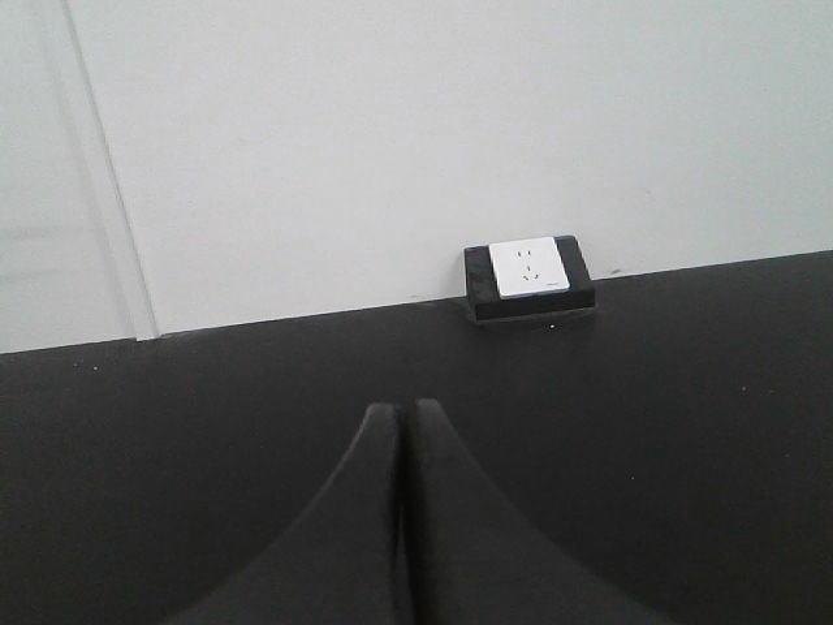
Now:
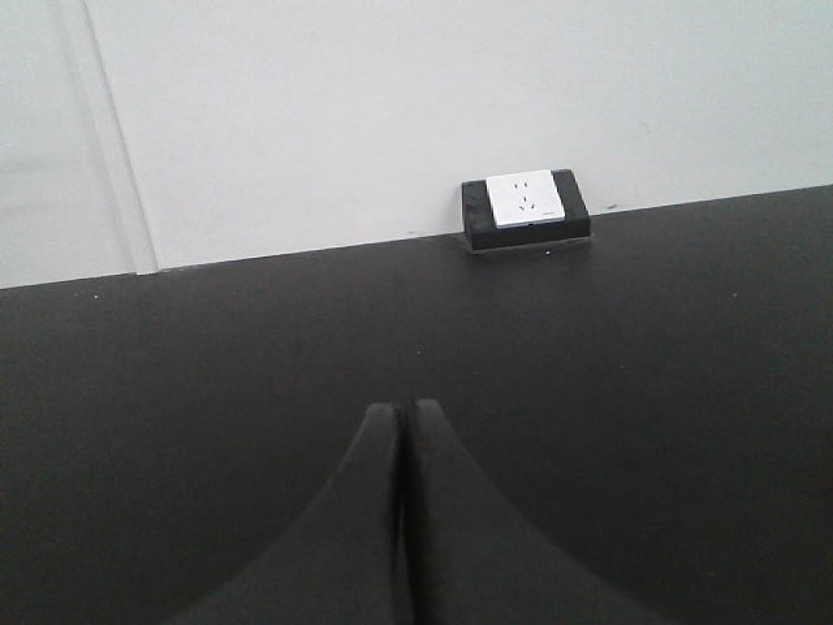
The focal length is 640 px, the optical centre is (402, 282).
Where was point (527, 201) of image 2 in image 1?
[531, 270]
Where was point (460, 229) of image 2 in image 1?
[462, 294]
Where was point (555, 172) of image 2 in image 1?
[558, 239]
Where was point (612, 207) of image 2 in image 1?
[615, 272]
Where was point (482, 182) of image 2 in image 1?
[485, 249]
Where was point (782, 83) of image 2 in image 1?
[787, 151]
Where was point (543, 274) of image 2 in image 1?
[548, 352]
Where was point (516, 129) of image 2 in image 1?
[519, 196]
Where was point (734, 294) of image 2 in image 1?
[743, 387]
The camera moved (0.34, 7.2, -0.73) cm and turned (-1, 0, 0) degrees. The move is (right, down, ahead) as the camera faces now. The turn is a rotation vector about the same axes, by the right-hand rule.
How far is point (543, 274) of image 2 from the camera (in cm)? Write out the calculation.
In image 1: (548, 352)
Lens distortion: small
Without the rotation = (548, 352) rotated by (1, 0, 0) degrees = (548, 341)
Shift in y = 341 - 274 = 67 px
Pixels from centre = 341 - 282 = 59 px
Depth = (focal length * move down - pixels from centre * move ahead) / shift = (640 * 7.2 - 59 * (-0.73)) / 67 = (4608 - (-43.07)) / 67 = 4651.07 / 67 = 69.4 cm
